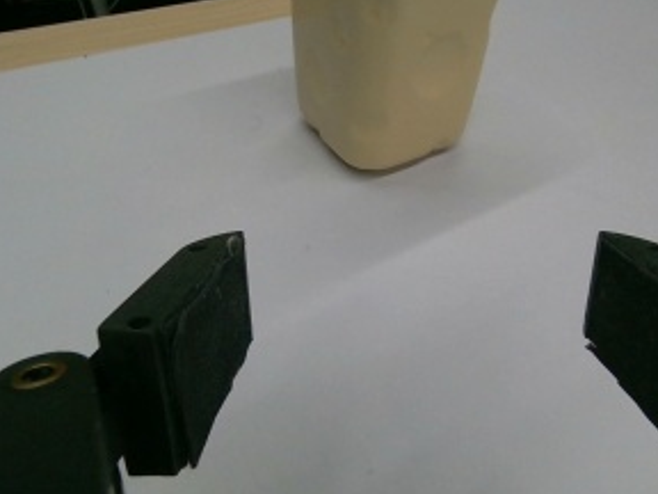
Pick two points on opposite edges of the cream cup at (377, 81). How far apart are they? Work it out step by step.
Physical size ≈ 10.1 cm
Edges: (295, 81), (478, 81)
Size in the image = 478 − 295 = 183 px
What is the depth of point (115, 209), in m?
0.245
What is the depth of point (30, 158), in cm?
26.4
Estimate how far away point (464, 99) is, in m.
0.268
